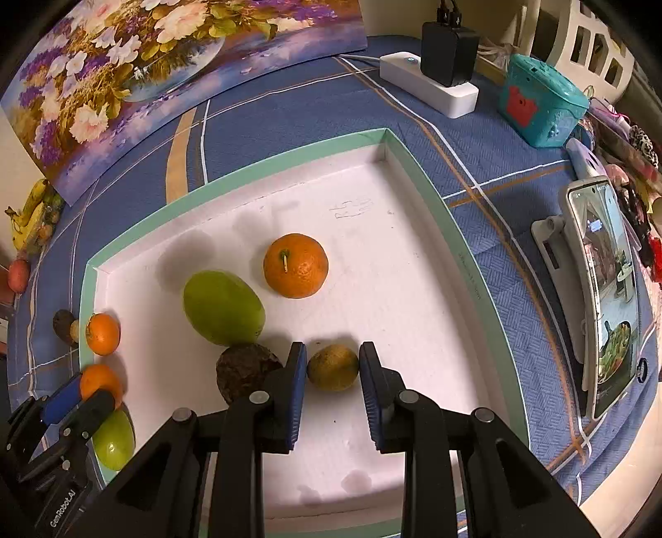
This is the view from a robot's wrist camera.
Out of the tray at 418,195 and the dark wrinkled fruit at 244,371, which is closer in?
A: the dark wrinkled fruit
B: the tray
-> A
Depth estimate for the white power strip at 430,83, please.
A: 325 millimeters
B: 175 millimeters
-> B
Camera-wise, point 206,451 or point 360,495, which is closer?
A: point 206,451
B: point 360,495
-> A
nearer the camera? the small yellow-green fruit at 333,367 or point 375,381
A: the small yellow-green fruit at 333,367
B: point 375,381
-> B
